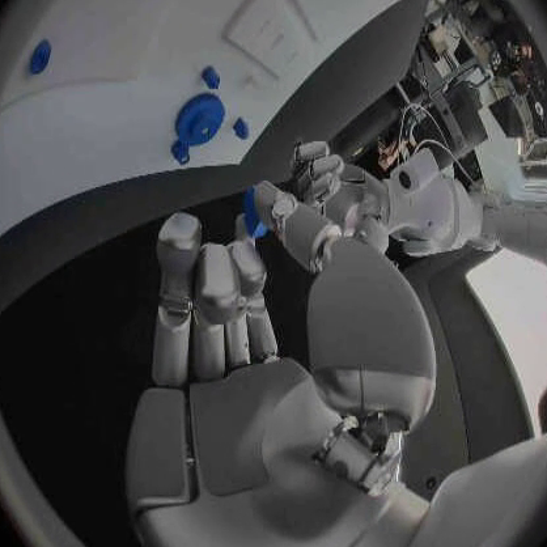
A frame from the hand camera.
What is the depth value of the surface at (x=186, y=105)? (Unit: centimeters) 13.8cm
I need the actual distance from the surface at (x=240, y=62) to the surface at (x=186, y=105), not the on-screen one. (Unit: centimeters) 6.8cm
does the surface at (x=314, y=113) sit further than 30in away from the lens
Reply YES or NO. NO
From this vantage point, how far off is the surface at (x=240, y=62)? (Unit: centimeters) 12.9cm
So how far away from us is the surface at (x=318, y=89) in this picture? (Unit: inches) 10.3in
